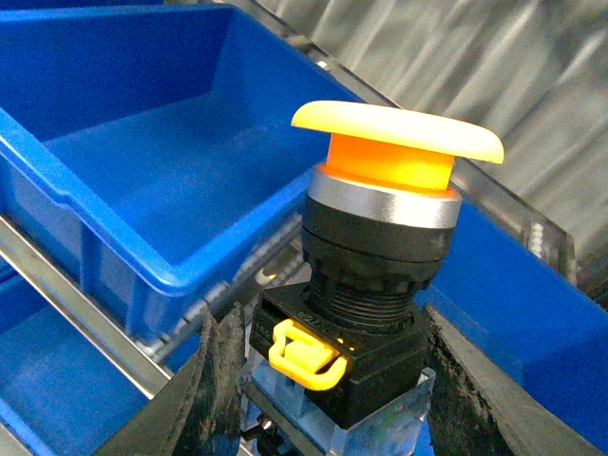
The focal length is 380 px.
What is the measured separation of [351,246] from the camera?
69 millimetres

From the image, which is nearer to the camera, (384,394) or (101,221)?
(384,394)

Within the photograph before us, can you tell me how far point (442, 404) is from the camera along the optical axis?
79 mm

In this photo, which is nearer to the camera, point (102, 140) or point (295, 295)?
point (295, 295)

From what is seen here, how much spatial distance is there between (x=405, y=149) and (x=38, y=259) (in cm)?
43.7

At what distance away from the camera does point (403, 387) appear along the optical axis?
81 millimetres

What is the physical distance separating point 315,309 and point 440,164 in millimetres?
37

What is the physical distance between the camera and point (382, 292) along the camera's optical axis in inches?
2.84

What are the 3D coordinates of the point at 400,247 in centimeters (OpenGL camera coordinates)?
(1.7, -0.3, -6.8)

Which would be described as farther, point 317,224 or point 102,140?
point 102,140

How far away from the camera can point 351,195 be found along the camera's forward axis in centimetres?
6.8

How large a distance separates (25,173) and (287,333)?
0.292 metres

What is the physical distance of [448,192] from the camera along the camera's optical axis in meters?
0.074

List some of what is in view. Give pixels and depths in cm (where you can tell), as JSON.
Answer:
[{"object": "yellow button", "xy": [389, 130], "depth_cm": 6.3}, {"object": "box", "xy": [143, 181]}]

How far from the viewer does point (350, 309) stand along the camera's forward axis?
0.245 ft

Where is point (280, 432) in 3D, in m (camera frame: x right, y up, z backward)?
(-0.005, -0.044, -0.083)

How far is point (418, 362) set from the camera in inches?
3.27
